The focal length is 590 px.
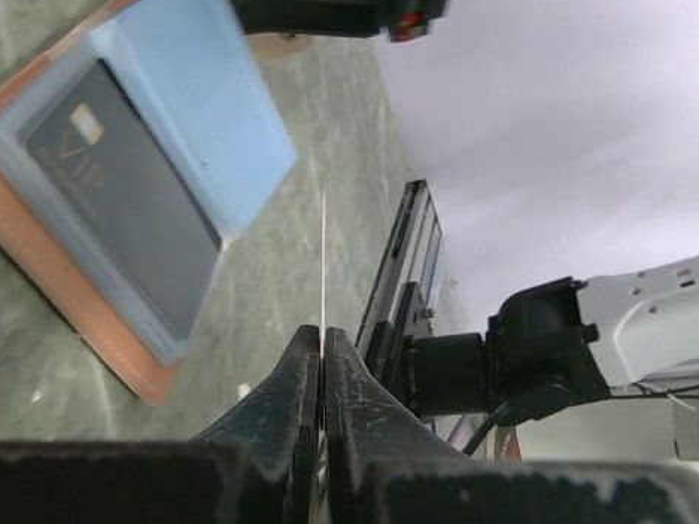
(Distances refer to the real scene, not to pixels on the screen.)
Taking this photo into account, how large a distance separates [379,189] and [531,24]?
0.242 meters

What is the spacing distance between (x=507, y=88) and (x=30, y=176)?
55.6 cm

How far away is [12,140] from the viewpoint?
0.491ft

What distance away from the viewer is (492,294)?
76.9 centimetres

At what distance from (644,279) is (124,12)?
353mm

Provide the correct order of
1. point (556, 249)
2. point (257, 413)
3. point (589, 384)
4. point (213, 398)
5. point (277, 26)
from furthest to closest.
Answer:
point (556, 249), point (589, 384), point (277, 26), point (213, 398), point (257, 413)

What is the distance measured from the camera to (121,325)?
0.184m

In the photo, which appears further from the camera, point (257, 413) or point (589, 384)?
point (589, 384)

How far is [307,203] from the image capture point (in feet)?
1.183

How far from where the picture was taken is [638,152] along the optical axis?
0.632m

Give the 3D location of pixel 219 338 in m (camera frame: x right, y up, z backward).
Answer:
(-0.055, -0.033, -0.247)

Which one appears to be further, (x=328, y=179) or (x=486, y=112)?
(x=486, y=112)

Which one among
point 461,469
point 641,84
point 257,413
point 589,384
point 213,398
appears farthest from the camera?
point 641,84

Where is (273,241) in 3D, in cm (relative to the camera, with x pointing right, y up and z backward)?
(-4.0, 1.1, -30.8)

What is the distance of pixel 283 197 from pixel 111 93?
14.8 cm

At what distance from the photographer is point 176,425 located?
0.695 ft

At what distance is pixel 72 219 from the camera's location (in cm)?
16.5

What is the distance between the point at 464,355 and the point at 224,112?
0.274 meters

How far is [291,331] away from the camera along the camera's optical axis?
0.312 meters

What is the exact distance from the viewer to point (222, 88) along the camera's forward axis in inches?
9.48

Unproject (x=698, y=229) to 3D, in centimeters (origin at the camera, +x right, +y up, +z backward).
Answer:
(39.2, 3.6, -66.5)

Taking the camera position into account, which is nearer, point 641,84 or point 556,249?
point 641,84

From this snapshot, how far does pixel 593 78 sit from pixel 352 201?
32.5 cm
